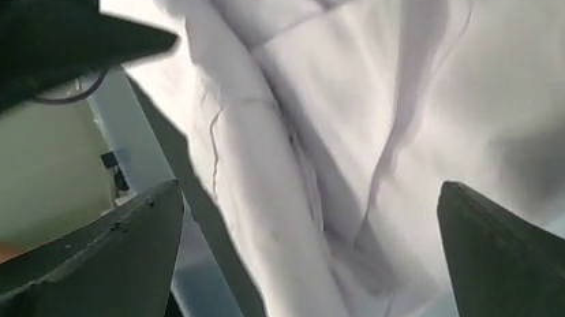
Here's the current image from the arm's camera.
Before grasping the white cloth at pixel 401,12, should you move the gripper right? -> Yes.
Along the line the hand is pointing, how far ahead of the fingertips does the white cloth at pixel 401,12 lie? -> 2.0 in.
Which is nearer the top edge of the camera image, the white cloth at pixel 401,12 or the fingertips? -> The white cloth at pixel 401,12.
